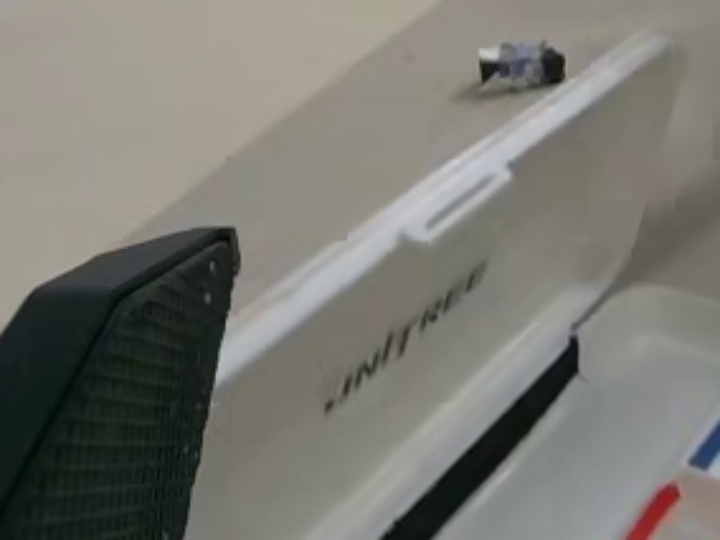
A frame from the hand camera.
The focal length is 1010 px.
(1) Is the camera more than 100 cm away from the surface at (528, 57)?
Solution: no
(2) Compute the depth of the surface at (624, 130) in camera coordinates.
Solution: around 23.2 cm
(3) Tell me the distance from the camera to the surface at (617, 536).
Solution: around 22.5 cm
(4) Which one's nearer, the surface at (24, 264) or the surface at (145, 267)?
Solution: the surface at (145, 267)
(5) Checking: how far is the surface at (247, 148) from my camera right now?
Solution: around 45.8 cm
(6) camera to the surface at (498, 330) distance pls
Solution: around 24.0 cm
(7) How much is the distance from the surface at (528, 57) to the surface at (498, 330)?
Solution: around 23.6 cm
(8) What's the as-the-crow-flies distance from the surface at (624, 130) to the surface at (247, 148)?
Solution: around 25.3 cm
